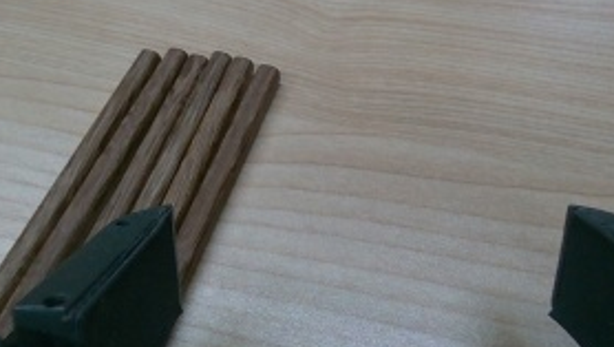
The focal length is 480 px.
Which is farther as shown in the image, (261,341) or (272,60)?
(272,60)

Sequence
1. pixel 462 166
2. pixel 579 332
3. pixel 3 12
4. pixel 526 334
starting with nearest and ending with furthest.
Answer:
1. pixel 579 332
2. pixel 526 334
3. pixel 462 166
4. pixel 3 12

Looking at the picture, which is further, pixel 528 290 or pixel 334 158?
pixel 334 158

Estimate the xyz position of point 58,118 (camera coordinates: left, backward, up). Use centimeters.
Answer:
(7.8, -15.6, 1.7)

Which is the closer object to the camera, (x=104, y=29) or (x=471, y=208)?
(x=471, y=208)

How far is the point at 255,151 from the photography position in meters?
0.144

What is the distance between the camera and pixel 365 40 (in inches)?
6.59

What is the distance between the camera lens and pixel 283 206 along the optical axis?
134mm

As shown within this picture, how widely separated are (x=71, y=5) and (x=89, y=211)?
9.6cm

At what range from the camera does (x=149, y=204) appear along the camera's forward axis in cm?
12.9

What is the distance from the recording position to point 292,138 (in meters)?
0.146

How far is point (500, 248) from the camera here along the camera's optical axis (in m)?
0.124

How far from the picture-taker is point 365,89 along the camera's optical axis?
0.510ft

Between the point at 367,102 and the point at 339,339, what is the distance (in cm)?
7.4

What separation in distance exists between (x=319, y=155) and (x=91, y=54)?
0.297 feet

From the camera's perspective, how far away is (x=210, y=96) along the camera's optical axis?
150 mm

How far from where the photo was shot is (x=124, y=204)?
0.428 ft

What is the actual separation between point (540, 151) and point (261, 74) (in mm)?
87

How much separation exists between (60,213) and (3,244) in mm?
18

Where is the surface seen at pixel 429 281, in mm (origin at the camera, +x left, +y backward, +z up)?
(-31, -120, -28)

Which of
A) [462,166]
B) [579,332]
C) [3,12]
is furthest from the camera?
[3,12]

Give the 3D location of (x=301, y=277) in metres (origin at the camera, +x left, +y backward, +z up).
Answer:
(0.001, -0.122, -0.027)

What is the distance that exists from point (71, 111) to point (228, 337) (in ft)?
0.300
